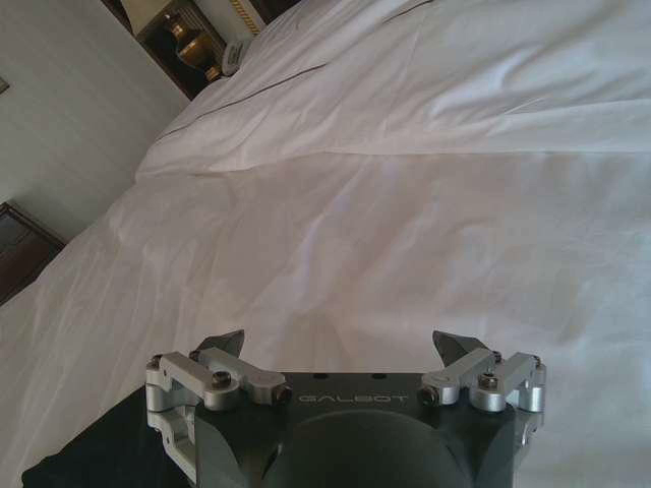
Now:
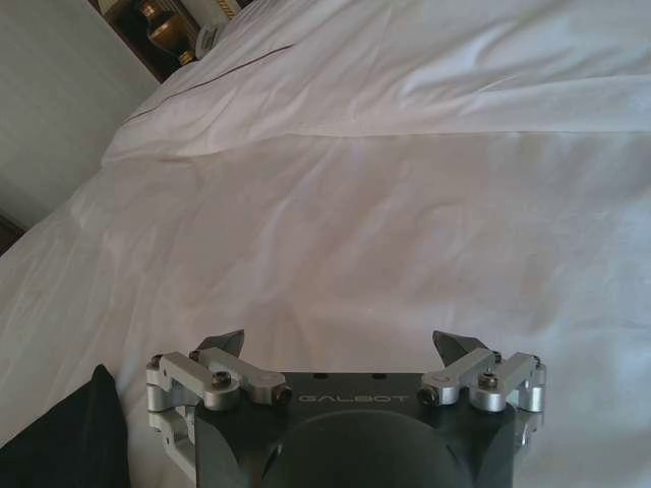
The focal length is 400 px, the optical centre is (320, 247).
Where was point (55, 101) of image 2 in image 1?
[90, 118]
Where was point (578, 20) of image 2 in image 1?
[602, 45]
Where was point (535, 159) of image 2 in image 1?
[562, 178]
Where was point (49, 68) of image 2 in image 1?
[85, 87]
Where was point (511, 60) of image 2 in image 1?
[536, 83]
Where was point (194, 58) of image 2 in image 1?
[221, 73]
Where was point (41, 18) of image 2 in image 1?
[78, 41]
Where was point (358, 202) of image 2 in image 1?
[391, 219]
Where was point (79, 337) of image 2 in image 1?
[127, 345]
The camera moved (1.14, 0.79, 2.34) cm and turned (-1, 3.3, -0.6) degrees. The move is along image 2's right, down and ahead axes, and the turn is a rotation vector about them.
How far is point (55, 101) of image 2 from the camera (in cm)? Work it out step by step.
Same point in image 1: (90, 118)
Lens distortion: small
Without the rotation = (90, 118) rotated by (1, -3.3, 0.6) degrees = (58, 103)
Disparity in x = 58 - 55 = 3 px, too small to triangulate
Estimated depth ~ 296.4 cm
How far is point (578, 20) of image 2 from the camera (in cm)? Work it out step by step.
Same point in image 1: (602, 45)
Lens distortion: small
Without the rotation = (602, 45) rotated by (1, -3.3, 0.6) degrees = (573, 47)
Disparity in y = 47 - 20 = 27 px
Pixels from centre = 47 - 247 = -200 px
Depth = (focal length * move down - pixels from centre * move ahead) / disparity = (400 * 0.79 - (-200) * 2.34) / 27 = (316 - (-468)) / 27 = 784 / 27 = 29.0 cm
